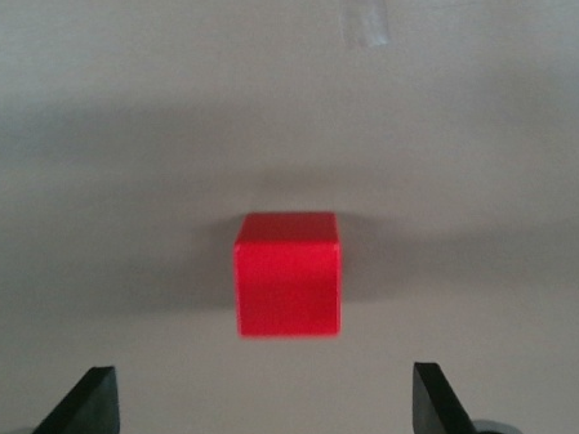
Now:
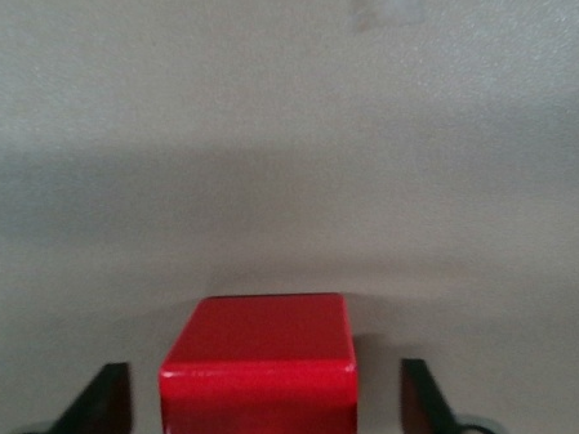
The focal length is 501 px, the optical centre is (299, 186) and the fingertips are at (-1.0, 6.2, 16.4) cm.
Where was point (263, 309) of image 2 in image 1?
[286, 216]
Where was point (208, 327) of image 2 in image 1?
[253, 226]
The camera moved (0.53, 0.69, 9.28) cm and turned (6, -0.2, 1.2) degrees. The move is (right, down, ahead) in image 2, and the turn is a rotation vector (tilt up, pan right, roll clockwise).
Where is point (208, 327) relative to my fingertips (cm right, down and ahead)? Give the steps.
Match in image 1: (253, 226)
Lens distortion: small
Without the rotation = (253, 226) rotated by (-6, 0.2, -1.2) degrees = (256, 280)
Disparity in x = 256 − 208 = 48 px
Pixels from centre = 256 − 299 = -43 px
Depth = (focal length × move right − pixels from centre × move ahead) ÷ disparity = (501 × 0.53 − (-43) × 9.28) ÷ 48 = (265.53 − (-399.04)) ÷ 48 = 664.57 ÷ 48 = 13.8 cm
Right of the camera = (x − centre x) × depth ÷ focal length = (208 − 299) × 13.8 ÷ 501 = -2.5 cm
Down from the camera = (y − centre y) × depth ÷ focal length = (327 − 186) × 13.8 ÷ 501 = 3.9 cm
Offset = (right, down, depth) − fingertips = (-2.5, 3.9, 13.8) − (-1.0, 6.2, 16.4) = (-1.5, -2.3, -2.6) cm
If I closed now, would that point be between the fingertips? no
